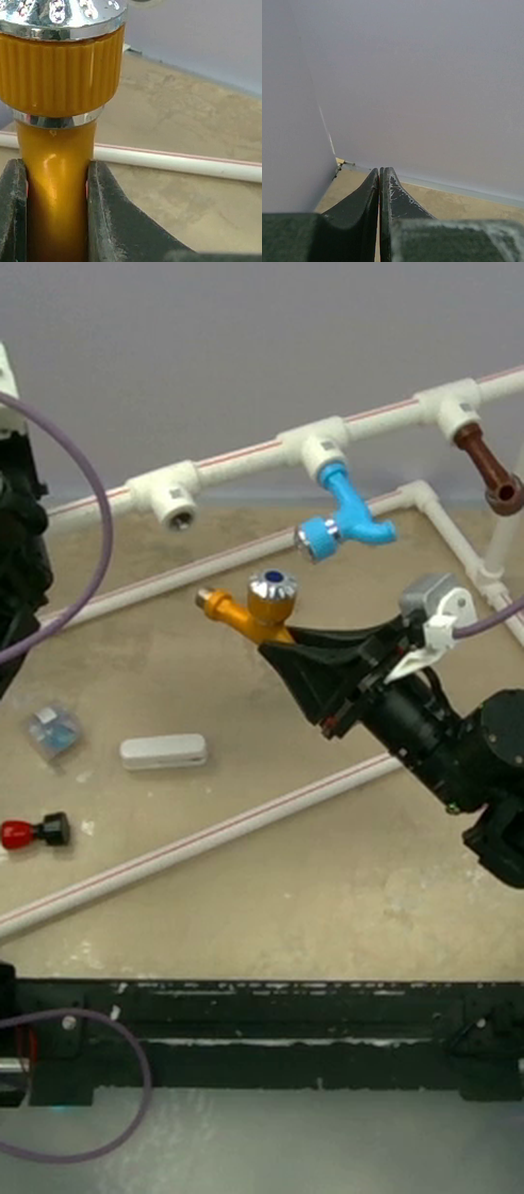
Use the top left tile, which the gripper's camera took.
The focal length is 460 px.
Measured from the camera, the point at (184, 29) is 33.0 in away.
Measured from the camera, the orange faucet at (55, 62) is 4.4 in away.
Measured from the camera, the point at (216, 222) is 23.3 in away.
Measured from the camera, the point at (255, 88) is 31.1 in away.
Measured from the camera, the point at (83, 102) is 4.7 in away.
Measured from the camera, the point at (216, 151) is 27.2 in away.
